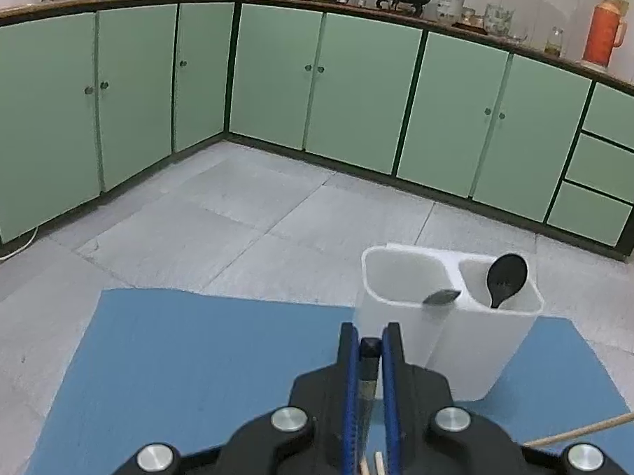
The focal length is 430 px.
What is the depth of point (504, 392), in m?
0.403
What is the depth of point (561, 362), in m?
0.453
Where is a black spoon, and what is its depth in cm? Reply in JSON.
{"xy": [507, 275], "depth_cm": 37.0}
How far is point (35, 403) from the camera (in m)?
0.712
